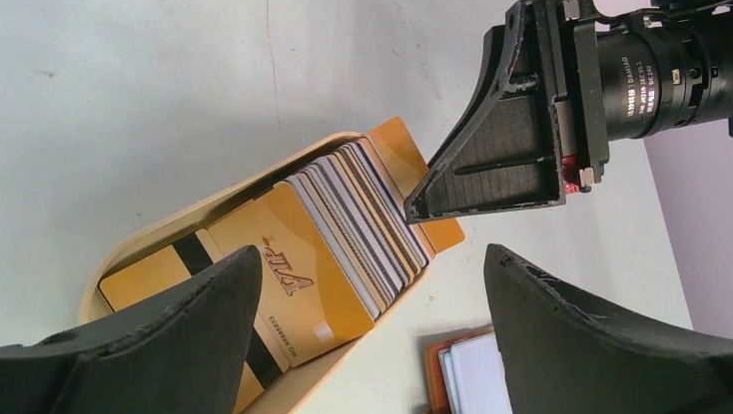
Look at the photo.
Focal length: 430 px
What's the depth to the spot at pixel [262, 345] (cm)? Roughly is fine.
22 centimeters
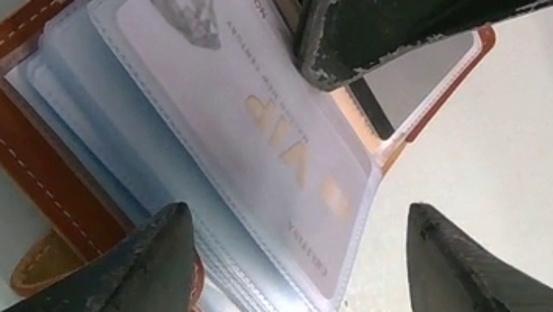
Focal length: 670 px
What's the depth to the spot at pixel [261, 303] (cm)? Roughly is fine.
17 centimeters
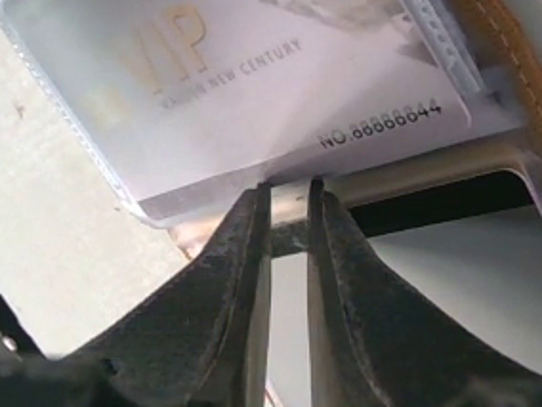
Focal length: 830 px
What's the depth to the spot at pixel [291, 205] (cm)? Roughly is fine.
15 centimeters
